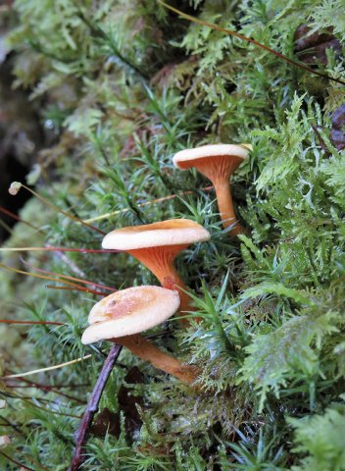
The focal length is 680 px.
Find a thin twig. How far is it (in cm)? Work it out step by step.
Position in the image: (147, 203)
Edge pixels: (84, 221), (213, 186)
Apparent size = √((213 − 84)² + (221 − 186)²) = 134 px
True size ≈ 5.0 cm
Depth = focal length × true size / apparent size = 680 × 5.0 / 134 = 25.4 cm
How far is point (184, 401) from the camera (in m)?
0.21
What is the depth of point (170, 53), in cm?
29.4
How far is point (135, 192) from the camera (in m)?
0.27
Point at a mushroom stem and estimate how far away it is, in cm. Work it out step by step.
Position in the image: (157, 357)
Edge pixels: (114, 339), (195, 379)
Apparent size = √((195 − 114)² + (379 − 339)²) = 90 px
True size ≈ 2.9 cm
Depth = focal length × true size / apparent size = 680 × 2.9 / 90 = 21.9 cm
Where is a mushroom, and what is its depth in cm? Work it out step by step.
Position in the image: (135, 321)
Edge pixels: (101, 299), (195, 373)
Apparent size = √((195 − 101)² + (373 − 299)²) = 120 px
True size ≈ 3.6 cm
Depth = focal length × true size / apparent size = 680 × 3.6 / 120 = 20.4 cm
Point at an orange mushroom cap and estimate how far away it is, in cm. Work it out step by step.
Position in the image: (156, 235)
Edge pixels: (102, 241), (207, 231)
Apparent size = √((207 − 102)² + (241 − 231)²) = 105 px
True size ≈ 3.2 cm
Depth = focal length × true size / apparent size = 680 × 3.2 / 105 = 20.7 cm
